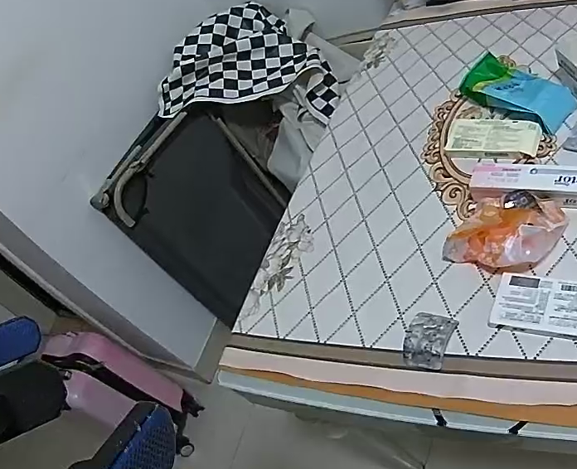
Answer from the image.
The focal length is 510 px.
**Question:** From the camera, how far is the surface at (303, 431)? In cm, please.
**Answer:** Relative to the camera, the surface at (303, 431) sits at a depth of 134 centimetres.

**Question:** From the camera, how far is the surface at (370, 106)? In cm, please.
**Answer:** Relative to the camera, the surface at (370, 106) sits at a depth of 89 centimetres.

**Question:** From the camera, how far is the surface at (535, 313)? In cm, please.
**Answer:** Relative to the camera, the surface at (535, 313) sits at a depth of 51 centimetres.

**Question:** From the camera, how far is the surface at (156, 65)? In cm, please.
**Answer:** Relative to the camera, the surface at (156, 65) sits at a depth of 142 centimetres.

